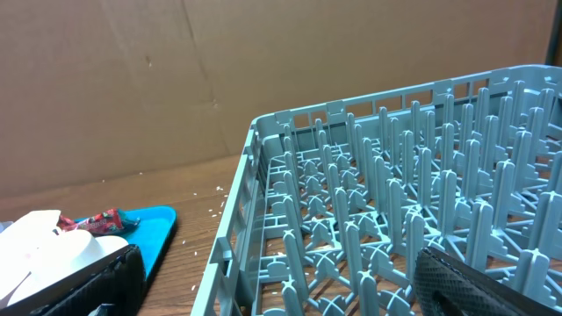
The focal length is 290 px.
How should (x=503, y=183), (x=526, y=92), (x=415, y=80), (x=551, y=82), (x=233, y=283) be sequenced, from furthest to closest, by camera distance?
(x=415, y=80)
(x=526, y=92)
(x=551, y=82)
(x=503, y=183)
(x=233, y=283)

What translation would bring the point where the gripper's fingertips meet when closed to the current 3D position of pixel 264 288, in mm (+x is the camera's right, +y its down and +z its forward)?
(-14, 104, 206)

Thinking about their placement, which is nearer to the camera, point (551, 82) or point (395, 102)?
point (551, 82)

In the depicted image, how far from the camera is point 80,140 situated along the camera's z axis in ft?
2.08

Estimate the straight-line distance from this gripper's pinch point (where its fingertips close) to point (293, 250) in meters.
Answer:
0.16

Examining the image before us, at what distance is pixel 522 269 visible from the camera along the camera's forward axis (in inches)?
7.65

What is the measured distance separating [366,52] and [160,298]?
0.52 metres

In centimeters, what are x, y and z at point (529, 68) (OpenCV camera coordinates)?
(38.1, -13.5, 42.9)

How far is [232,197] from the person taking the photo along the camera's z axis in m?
0.29

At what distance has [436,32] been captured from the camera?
1.738ft

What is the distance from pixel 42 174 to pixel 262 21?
0.63m

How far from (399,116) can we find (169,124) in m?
0.46

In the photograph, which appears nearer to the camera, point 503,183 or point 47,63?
point 503,183

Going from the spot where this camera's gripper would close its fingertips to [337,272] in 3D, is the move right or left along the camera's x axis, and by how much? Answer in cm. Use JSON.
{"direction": "right", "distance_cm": 6.0}

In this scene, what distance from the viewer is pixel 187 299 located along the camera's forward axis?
314mm

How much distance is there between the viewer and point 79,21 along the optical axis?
20.53 inches

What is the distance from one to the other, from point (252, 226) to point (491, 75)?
1.499 ft

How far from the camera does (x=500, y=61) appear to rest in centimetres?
55.0

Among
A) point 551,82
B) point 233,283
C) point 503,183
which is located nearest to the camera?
point 233,283

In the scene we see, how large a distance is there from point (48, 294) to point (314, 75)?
55.3 centimetres

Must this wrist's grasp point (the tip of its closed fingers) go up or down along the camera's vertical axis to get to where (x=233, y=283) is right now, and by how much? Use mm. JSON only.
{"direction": "down", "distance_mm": 70}

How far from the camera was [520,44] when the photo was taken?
0.54 meters

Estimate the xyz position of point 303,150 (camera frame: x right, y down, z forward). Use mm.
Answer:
(47, -12, 541)

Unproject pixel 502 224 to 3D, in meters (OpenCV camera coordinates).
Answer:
(0.236, 0.071, 0.296)

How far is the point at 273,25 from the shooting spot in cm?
52.6

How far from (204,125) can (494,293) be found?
598 millimetres
